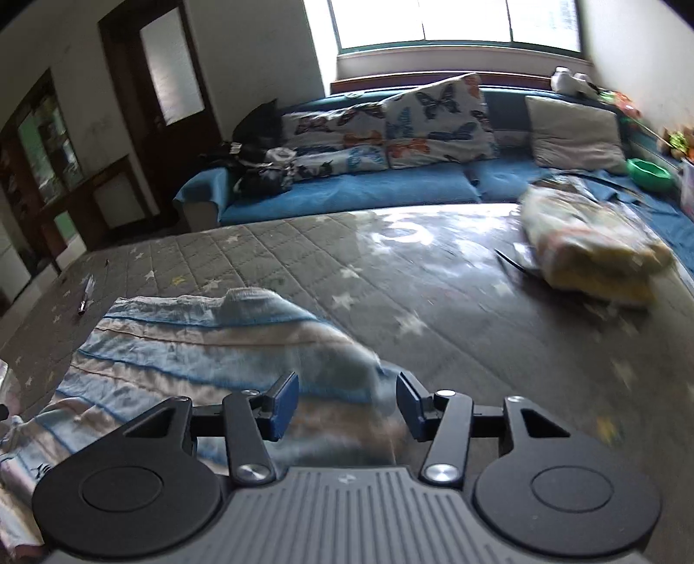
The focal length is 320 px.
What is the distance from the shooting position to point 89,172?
2159mm

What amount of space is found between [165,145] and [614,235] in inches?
113.70

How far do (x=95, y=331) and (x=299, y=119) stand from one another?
1642 millimetres

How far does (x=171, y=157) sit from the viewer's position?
7.233 ft

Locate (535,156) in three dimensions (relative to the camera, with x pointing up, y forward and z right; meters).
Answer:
(0.767, 1.374, 1.005)

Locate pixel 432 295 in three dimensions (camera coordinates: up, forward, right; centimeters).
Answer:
(0.6, 29.8, 8.1)

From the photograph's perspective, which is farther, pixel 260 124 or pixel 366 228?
pixel 260 124

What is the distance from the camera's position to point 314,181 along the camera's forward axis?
1.499m

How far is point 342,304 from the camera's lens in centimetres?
31.1

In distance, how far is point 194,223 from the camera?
1385 mm

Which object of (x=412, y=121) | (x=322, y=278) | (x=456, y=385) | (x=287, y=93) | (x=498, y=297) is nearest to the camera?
(x=456, y=385)

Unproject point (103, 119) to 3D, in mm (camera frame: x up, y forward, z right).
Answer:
(1553, 1824, -2072)

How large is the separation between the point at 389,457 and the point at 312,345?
0.349ft

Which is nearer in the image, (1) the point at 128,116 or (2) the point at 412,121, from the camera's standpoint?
(2) the point at 412,121

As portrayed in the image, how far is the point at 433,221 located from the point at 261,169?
1.231 m

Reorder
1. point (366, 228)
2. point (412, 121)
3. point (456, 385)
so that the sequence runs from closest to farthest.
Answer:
point (456, 385), point (366, 228), point (412, 121)

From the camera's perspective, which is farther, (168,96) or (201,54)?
(168,96)

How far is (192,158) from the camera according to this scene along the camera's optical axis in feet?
7.107

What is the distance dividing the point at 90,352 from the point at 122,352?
67mm

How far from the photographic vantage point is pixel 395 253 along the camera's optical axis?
0.360m

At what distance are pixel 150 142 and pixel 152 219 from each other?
689 mm

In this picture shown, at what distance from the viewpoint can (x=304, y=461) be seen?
0.192m

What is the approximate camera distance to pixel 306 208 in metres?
1.306
